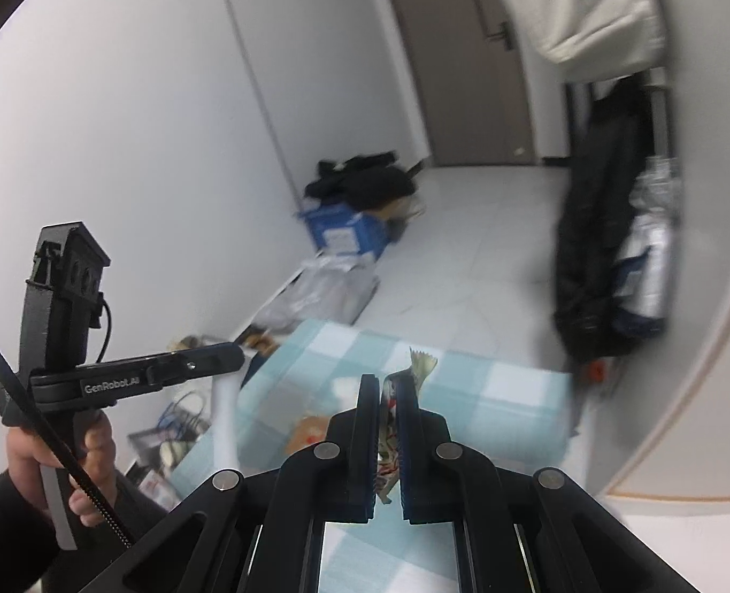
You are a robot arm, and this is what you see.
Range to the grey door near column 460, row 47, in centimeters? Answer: Depth: 177.0 centimeters.
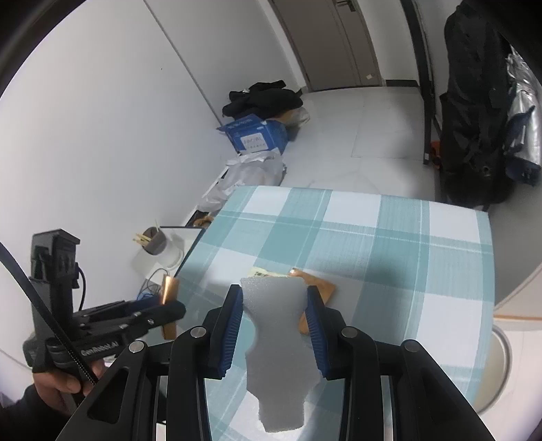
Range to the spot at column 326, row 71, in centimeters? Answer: Depth: 186.6 centimeters.
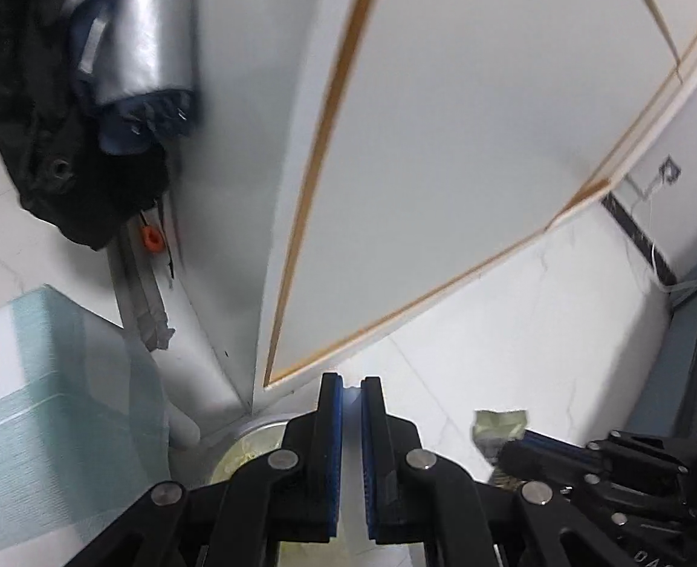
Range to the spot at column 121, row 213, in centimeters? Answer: Depth: 32.8 centimeters.
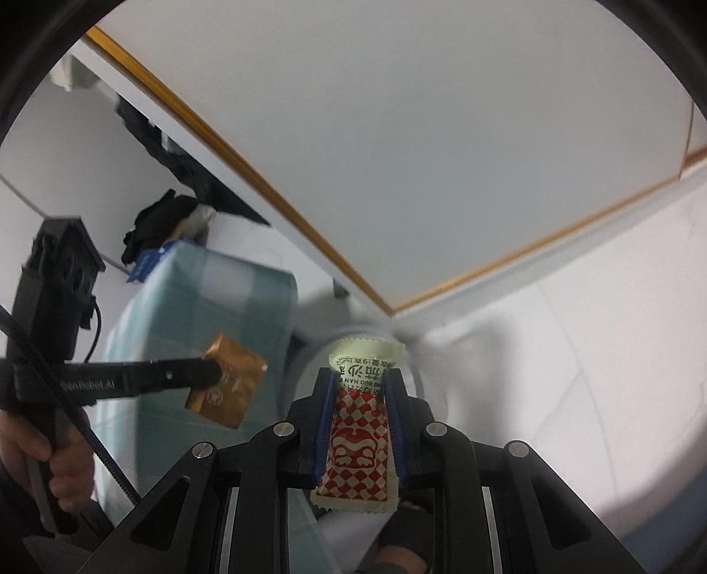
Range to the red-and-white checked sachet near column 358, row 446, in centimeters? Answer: Depth: 9.8 centimeters.
